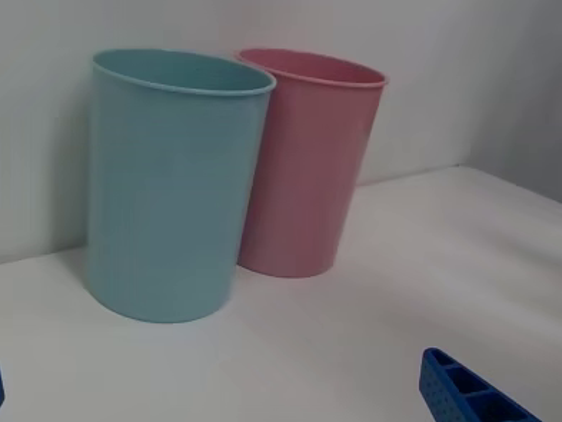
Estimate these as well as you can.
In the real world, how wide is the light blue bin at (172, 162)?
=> The real-world width of the light blue bin at (172, 162) is close to 5.4 inches.
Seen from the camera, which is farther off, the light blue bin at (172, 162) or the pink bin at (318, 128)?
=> Of the light blue bin at (172, 162) and the pink bin at (318, 128), the more remote from the camera is the pink bin.
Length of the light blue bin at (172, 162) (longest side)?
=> The estimated length of the light blue bin at (172, 162) is 10.4 inches.
